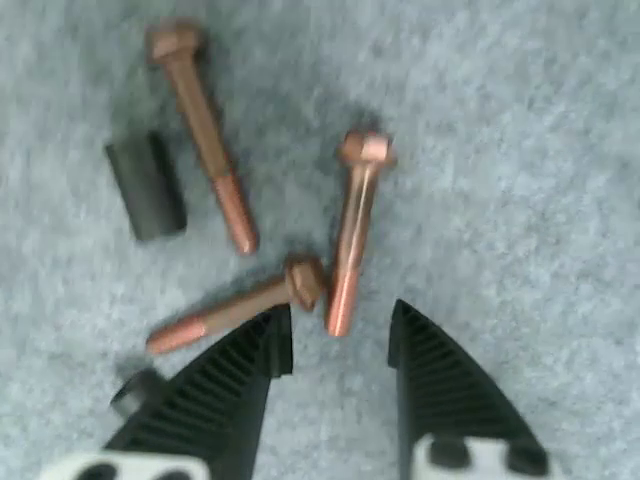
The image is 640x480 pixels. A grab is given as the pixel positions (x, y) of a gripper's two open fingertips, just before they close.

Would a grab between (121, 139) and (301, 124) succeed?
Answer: No

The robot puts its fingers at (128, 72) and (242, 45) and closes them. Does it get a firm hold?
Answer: Yes

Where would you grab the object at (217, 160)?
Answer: [[129, 75], [243, 58]]

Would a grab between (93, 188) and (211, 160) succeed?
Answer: Yes

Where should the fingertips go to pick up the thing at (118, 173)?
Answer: [[102, 196], [208, 172]]

